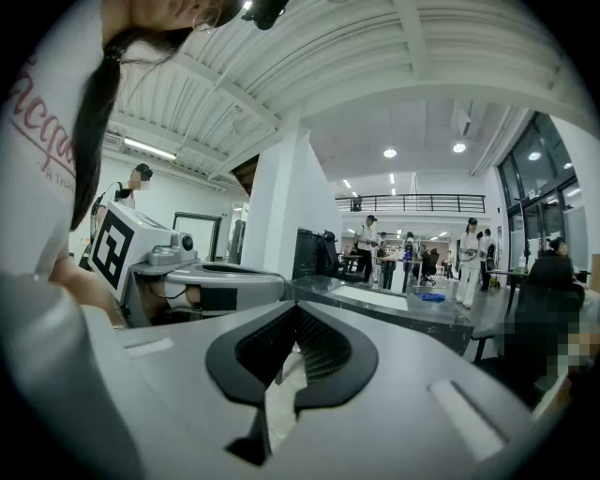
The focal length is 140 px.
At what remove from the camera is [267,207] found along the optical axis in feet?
6.275

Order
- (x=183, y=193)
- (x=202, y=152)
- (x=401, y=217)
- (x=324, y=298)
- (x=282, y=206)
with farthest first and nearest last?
(x=401, y=217) → (x=183, y=193) → (x=202, y=152) → (x=282, y=206) → (x=324, y=298)

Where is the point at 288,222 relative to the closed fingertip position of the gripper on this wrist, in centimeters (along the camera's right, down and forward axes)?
(-10.8, -19.1, 122.6)

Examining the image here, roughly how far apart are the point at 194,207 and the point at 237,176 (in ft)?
5.448

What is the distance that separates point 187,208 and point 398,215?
7.232 m

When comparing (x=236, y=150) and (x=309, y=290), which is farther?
(x=236, y=150)

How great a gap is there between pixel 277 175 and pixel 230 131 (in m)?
1.523

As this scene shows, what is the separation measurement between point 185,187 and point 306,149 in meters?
3.715

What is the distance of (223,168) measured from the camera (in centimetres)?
269.1

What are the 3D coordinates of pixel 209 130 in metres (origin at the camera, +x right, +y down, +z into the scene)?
(-1.545, -1.813, 1.823)

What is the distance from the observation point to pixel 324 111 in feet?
4.153

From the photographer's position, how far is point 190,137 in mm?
1906

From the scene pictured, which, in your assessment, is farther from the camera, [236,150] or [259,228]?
[236,150]

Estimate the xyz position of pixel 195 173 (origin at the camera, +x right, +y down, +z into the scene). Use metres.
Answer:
(-2.969, -1.794, 3.274)

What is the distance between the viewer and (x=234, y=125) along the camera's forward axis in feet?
5.649

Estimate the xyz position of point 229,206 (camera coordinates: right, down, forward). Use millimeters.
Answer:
(-2307, -989, 4258)

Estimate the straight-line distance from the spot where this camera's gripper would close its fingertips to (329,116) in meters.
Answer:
1.944

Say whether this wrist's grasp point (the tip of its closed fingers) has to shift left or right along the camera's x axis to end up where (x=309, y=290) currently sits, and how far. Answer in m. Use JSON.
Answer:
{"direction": "right", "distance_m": 0.057}

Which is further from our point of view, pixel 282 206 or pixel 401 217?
pixel 401 217

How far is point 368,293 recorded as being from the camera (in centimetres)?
81.5

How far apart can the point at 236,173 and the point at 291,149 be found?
7.328 feet

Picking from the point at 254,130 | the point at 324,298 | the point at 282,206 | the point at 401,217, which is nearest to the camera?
the point at 324,298

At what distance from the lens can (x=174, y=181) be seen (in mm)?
2965

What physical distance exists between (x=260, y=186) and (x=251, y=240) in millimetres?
826

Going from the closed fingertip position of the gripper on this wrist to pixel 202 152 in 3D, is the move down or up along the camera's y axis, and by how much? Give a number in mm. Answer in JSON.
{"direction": "up", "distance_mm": 1733}

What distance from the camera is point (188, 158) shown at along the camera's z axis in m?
2.641

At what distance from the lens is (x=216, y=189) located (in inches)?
151.43
